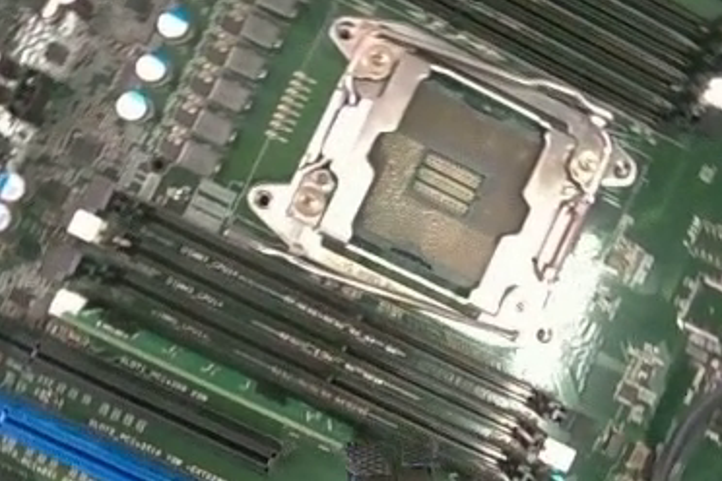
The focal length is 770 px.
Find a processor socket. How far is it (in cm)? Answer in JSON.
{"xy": [441, 191], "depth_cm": 22.9}
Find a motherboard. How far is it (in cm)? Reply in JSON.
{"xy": [346, 148], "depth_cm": 22.1}
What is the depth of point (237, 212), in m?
0.228
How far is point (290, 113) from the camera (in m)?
0.228
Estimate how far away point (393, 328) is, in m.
0.226
